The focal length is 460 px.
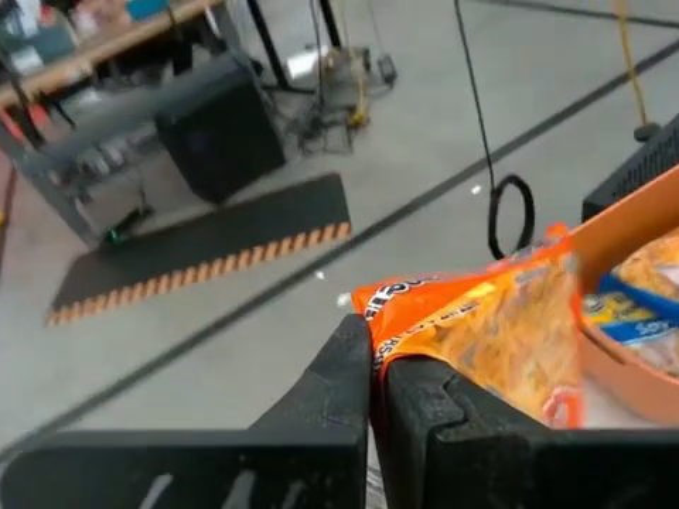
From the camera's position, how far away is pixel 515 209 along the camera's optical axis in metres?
1.585

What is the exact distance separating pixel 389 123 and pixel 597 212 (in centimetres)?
172.6

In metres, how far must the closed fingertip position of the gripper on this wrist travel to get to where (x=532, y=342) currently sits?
0.045

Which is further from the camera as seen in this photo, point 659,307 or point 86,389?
point 86,389

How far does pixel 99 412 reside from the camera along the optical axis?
159.6 centimetres

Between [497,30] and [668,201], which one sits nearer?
[668,201]

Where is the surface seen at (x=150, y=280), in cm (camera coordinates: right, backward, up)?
(-85.7, -205.7, -11.9)

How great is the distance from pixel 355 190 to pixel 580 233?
175.5 centimetres

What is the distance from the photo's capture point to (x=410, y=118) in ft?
7.822

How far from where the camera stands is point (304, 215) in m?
2.060

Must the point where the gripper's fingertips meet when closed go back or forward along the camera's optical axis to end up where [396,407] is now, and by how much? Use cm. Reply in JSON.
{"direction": "back", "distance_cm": 3.5}

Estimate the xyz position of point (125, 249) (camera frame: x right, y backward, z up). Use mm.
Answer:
(-1095, -2314, 25)

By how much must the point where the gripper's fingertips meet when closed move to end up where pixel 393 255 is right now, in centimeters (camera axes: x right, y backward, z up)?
(19.3, -160.8, 1.7)

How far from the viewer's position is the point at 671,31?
2220 millimetres

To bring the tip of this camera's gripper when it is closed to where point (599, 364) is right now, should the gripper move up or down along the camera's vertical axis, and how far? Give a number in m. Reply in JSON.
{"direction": "down", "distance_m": 0.059}

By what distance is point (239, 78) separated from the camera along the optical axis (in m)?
2.068

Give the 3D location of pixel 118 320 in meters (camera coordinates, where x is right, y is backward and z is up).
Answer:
(-0.945, -1.927, -0.280)

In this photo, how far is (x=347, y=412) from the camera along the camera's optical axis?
0.201 feet

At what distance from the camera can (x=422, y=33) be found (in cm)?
312.9

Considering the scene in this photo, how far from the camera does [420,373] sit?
0.073 metres

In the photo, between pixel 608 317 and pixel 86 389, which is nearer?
pixel 608 317

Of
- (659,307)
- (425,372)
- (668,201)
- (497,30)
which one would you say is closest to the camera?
(425,372)

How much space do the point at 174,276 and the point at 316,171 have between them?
841 mm

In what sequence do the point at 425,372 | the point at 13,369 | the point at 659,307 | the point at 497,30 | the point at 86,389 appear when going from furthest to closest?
the point at 497,30, the point at 13,369, the point at 86,389, the point at 659,307, the point at 425,372

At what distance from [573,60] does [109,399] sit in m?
2.596

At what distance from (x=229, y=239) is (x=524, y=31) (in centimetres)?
210.5

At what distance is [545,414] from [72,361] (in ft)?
6.843
